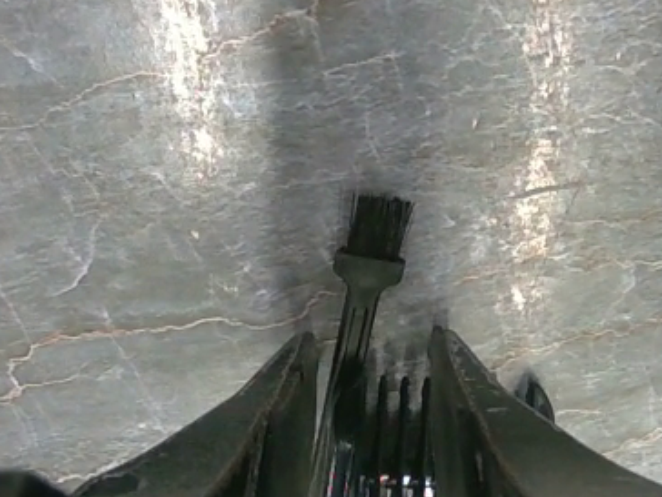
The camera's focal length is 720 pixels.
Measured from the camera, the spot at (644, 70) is 12 cm away.
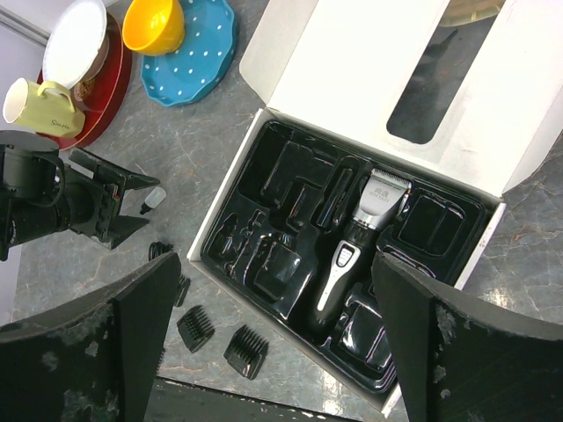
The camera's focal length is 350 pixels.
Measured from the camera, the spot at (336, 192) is 36 cm away.
